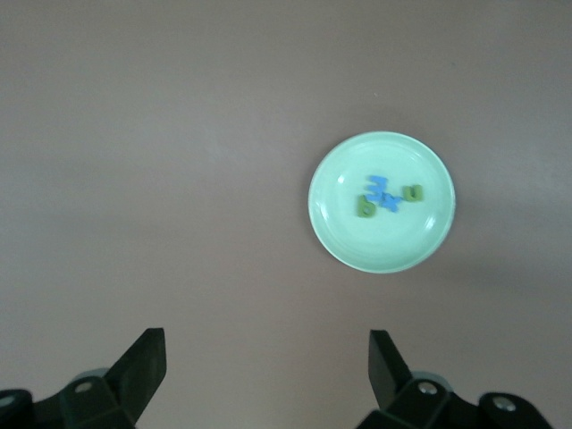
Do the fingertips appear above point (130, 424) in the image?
yes
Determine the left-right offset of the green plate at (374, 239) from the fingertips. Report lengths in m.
0.137 to the right
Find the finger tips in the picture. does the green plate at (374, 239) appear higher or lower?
higher
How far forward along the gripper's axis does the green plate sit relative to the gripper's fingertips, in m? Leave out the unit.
0.357
